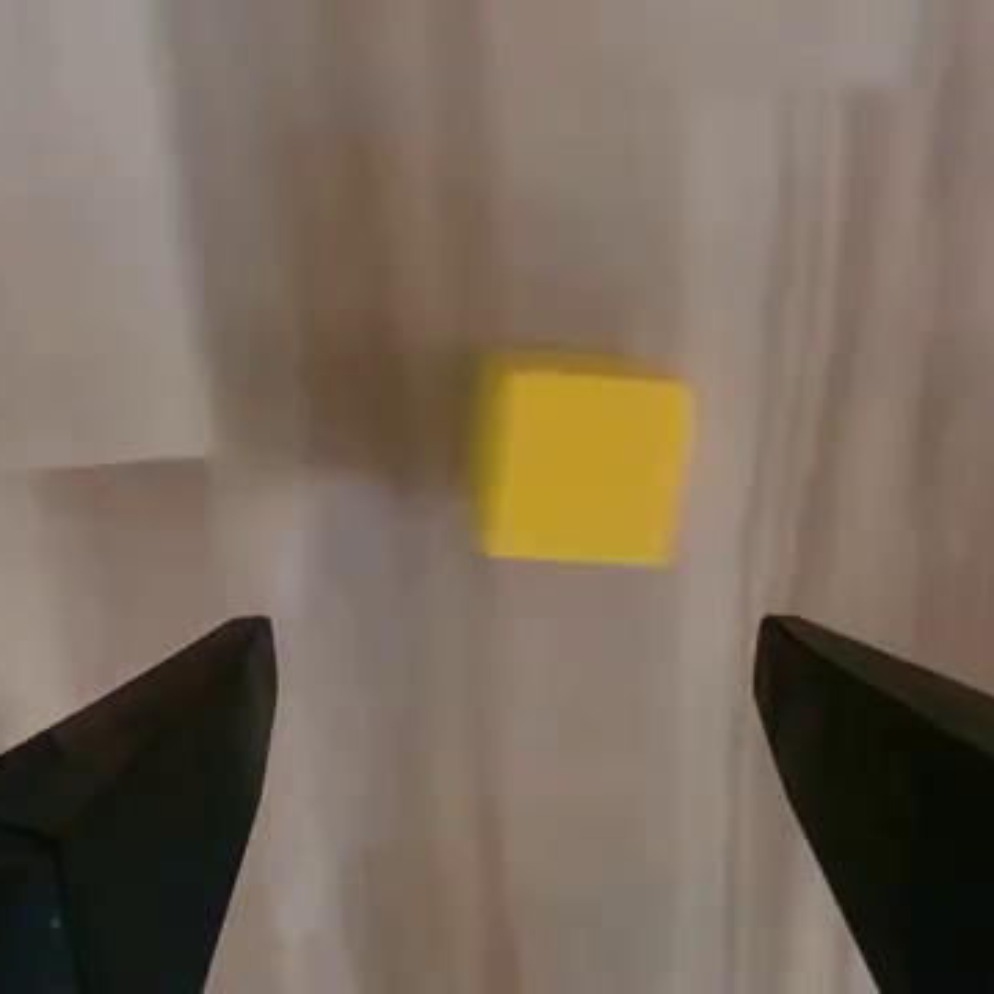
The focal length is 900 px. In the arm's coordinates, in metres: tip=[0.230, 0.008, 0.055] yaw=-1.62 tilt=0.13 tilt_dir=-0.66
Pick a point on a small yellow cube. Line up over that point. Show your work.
Small yellow cube: at (583, 462)
Spot straight below the gripper: (494, 566)
Error right in the image ≈ 0.013 m
Error up in the image ≈ 0.017 m
Image right, in the arm's axes = (cos(yaw), sin(yaw)) = (cos(-1.62), sin(-1.62)) = (-0.049, -0.999)
Image up, in the arm's axes = (-sin(yaw), cos(yaw)) = (0.999, -0.049)
Move = error right × image right + error up × image up = 0.013 × (-0.049, -0.999) + 0.017 × (0.999, -0.049) = (0.016, -0.014) m
New position = tip + move = (0.230, 0.008) + (0.016, -0.014) = (0.246, -0.006) m
Distance to move = √(0.016² + (-0.014)²) = 0.021 m
Lined up before the move (within 0.02 m)? 0.021 ≥ 0.02, so no
